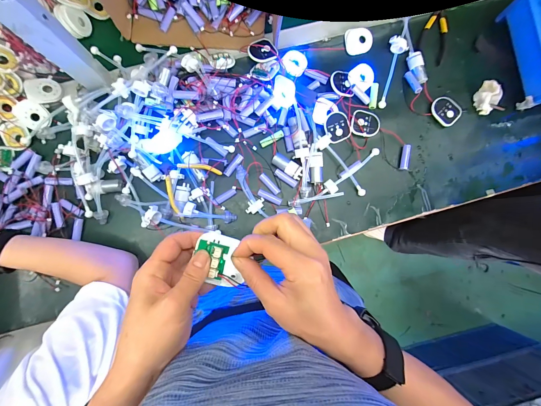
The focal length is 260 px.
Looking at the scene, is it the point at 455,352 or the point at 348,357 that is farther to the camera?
the point at 455,352

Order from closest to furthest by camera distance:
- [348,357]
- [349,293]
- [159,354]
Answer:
[159,354]
[348,357]
[349,293]

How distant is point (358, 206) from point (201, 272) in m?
0.395

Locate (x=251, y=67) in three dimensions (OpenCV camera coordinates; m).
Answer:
(-0.038, -0.277, 0.541)

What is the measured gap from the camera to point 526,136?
59.0 cm

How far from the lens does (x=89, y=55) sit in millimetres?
480

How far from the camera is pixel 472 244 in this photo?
825 mm

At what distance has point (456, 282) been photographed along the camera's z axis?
4.509ft

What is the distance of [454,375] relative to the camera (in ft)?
3.606

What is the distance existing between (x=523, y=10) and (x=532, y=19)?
3.1cm

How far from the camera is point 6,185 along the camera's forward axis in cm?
51.7

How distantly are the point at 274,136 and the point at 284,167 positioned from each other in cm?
6.5

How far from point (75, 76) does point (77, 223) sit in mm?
270

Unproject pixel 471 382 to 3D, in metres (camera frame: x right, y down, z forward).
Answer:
(0.784, 0.699, 1.032)

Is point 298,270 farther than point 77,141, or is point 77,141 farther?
point 77,141

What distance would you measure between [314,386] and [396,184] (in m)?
0.486

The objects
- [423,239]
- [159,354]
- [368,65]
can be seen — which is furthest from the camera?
[423,239]

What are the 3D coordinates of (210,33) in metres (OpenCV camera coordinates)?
(-0.124, -0.352, 0.549)

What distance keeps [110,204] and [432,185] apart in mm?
661

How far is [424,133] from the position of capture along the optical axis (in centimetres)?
56.8

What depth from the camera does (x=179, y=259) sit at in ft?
0.856

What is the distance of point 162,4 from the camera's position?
0.543 meters

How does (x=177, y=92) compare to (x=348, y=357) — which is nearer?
(x=348, y=357)
